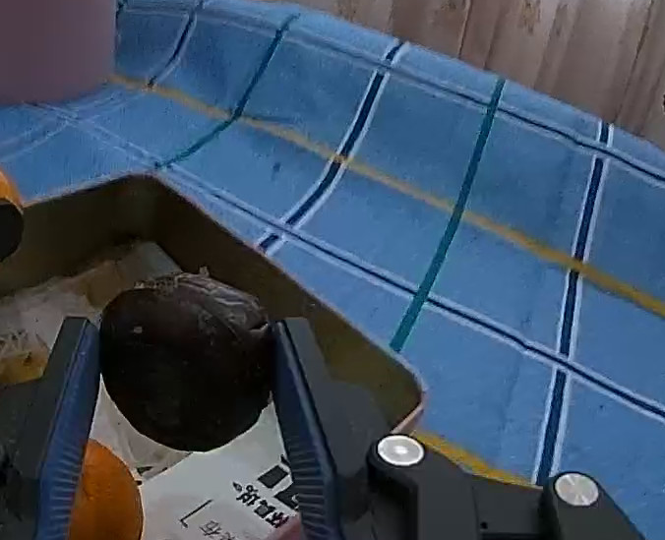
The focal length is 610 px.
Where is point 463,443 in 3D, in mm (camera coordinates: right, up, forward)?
(53, -67, 225)

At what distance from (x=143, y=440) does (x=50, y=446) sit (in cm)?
12.2

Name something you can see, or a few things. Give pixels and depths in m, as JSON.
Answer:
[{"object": "dark passion fruit", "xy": [186, 360], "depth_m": 0.111}]

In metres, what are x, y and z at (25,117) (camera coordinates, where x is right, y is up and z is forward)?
(-0.188, 0.093, 0.329)

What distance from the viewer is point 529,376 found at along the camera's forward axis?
0.262m

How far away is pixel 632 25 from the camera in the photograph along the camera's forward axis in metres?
1.808

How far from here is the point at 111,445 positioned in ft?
0.602

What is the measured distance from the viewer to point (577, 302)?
1.020 feet

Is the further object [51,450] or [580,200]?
[580,200]

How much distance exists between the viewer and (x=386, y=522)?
0.238 feet

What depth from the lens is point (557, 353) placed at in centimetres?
27.8

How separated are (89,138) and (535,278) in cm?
26.6

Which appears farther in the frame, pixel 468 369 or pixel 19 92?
pixel 19 92

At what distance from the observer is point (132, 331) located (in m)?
0.112

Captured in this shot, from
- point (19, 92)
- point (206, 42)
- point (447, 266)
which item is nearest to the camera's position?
point (447, 266)

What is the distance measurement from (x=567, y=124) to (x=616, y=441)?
20.5cm

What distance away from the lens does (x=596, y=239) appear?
0.334m

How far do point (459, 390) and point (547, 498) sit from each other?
0.175m
